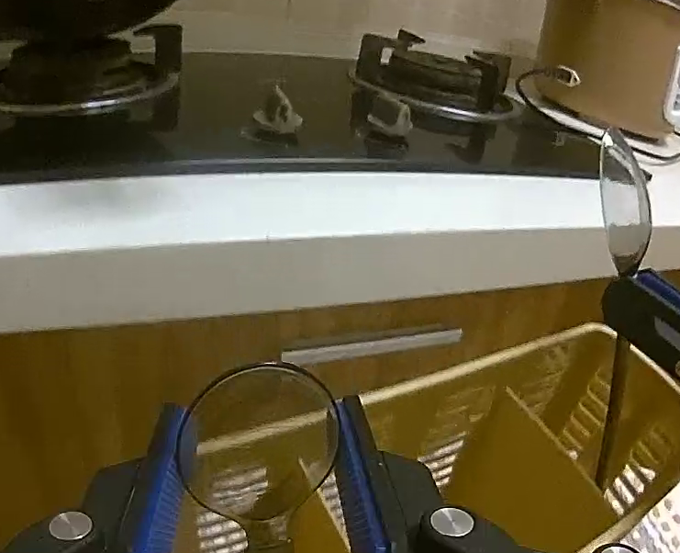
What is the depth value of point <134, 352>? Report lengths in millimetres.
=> 320 mm.
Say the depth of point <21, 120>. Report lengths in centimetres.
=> 39.9 cm.
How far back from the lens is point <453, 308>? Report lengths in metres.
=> 0.410 m.
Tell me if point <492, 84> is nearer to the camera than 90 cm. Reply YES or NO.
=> YES.
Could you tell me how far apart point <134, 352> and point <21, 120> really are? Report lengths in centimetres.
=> 23.6 cm.
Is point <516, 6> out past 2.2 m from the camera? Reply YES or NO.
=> NO.
